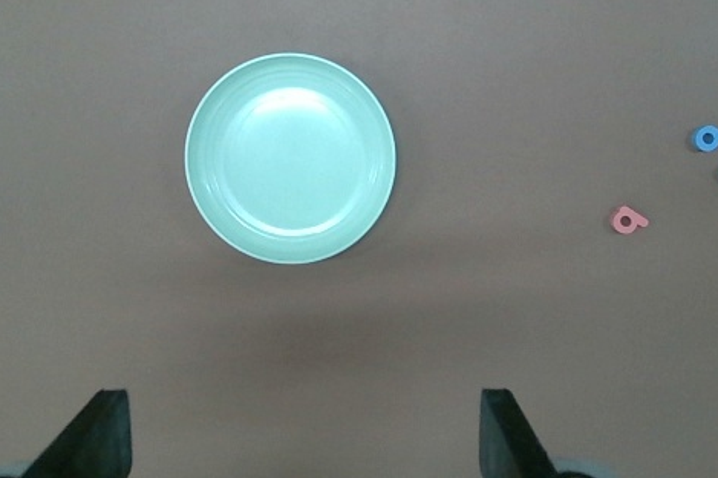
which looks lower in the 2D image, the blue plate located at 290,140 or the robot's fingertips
The robot's fingertips are lower in the 2D image.

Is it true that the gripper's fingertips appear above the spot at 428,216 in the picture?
No.

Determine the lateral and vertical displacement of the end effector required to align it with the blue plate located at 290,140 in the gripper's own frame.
Go 0.043 metres left and 0.063 metres up.

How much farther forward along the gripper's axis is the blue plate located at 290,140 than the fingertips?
0.412 metres from the fingertips.

